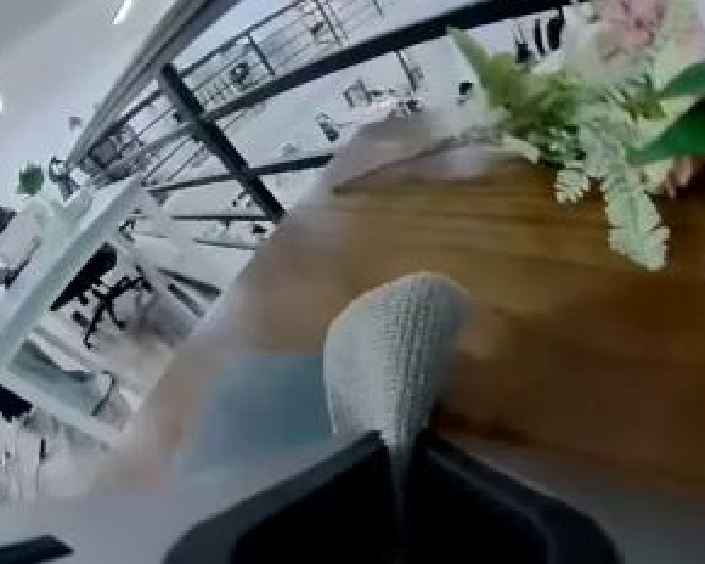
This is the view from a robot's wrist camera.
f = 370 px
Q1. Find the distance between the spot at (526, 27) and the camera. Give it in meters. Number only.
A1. 5.360

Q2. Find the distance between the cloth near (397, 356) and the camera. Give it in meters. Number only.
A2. 0.107

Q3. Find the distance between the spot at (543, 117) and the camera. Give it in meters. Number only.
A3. 0.186

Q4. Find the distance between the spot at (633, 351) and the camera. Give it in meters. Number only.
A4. 0.119

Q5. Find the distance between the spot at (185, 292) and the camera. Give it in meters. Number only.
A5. 2.103

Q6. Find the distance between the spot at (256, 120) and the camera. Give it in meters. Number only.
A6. 4.057

